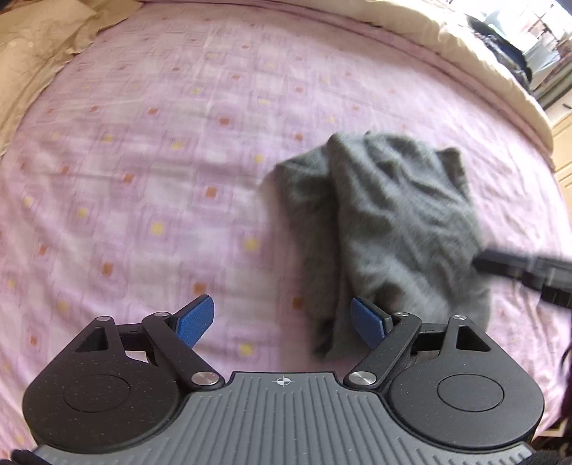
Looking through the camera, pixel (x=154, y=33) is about 28.5 cm away.
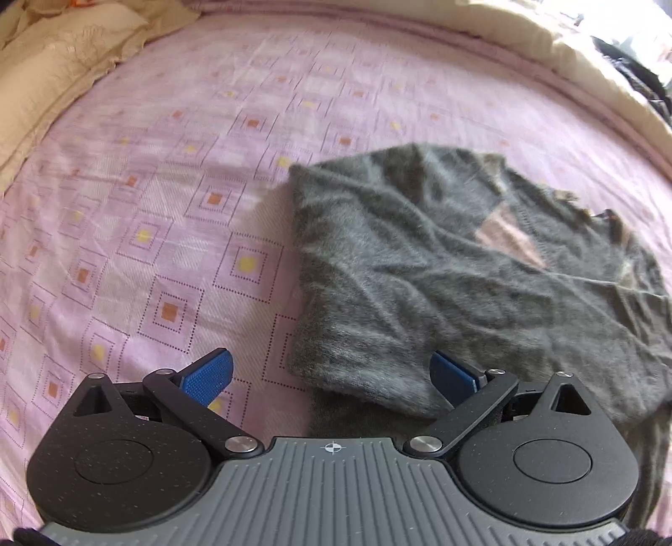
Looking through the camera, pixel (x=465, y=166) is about 23.5 cm away.
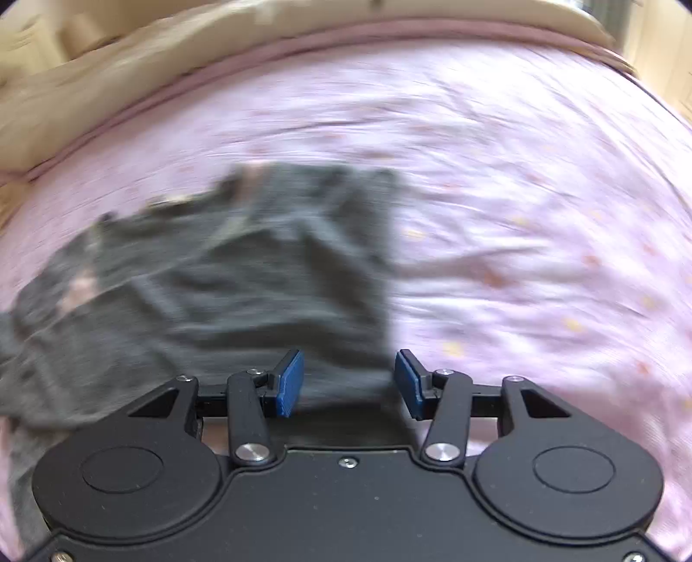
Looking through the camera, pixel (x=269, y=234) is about 21.4 cm away.
